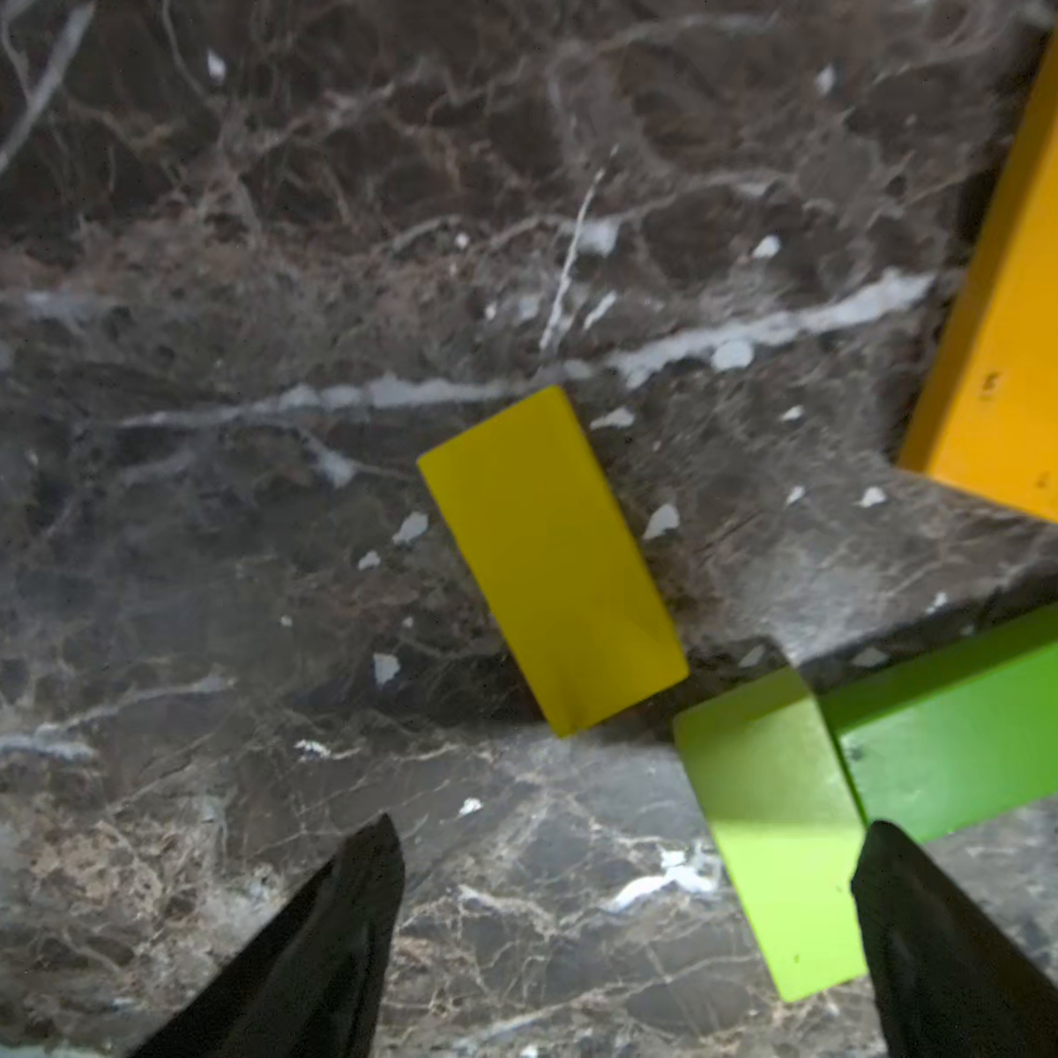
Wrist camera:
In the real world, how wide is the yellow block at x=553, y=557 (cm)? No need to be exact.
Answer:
Approx. 3 centimeters
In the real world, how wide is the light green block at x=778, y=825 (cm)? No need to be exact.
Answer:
Approx. 3 centimeters
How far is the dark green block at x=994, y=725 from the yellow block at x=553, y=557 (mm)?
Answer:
Approx. 93 millimeters
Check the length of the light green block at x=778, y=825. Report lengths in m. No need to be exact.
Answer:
Approx. 0.06 meters
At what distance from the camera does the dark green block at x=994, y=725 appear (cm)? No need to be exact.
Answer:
Approx. 12 centimeters
